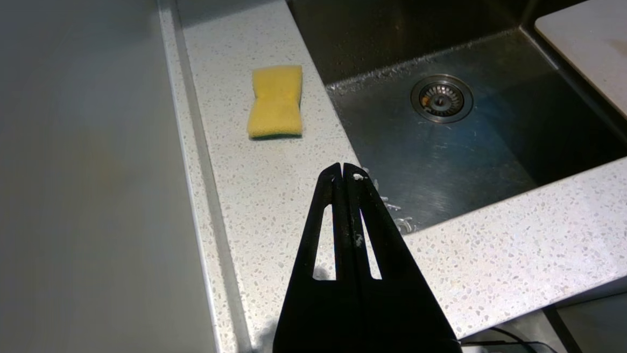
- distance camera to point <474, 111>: 62 cm
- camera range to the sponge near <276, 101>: 41 cm
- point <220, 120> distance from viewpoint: 42 cm
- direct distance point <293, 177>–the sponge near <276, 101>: 10 cm
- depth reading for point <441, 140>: 59 cm
